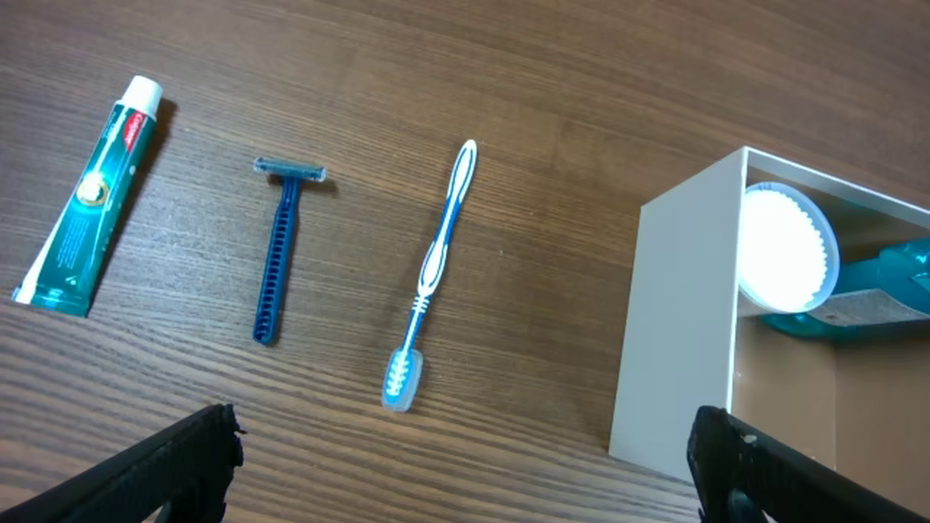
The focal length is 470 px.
[request] Of the two upright gridlines in a rule-of-thirds overlay, which one, right or left, is more distant from the white cap at (140, 99)?
[reply] Right
[request] Moving your eyes downward from the top of the picture, which do you hit first: the toothpaste tube or the white cap at (140, 99)?
[reply] The white cap
[request] Which border of the image, left or right, is nearer to the toothpaste tube?
[reply] Left
[request] Which direction, right or left, would the toothpaste tube travel in this view if relocated to the gripper's other side?
[reply] Right
